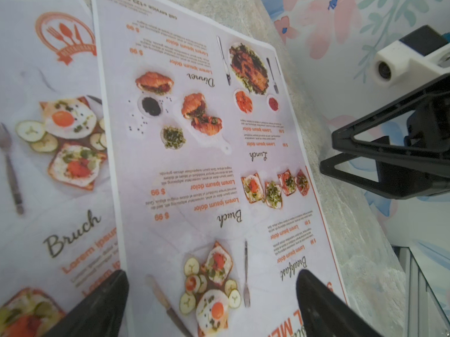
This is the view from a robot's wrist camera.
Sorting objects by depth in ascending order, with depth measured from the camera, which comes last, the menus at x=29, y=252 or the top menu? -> the top menu
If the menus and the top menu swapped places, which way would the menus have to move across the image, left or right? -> right
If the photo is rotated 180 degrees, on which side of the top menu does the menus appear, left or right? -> right
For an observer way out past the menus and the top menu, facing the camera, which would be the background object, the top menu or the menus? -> the menus
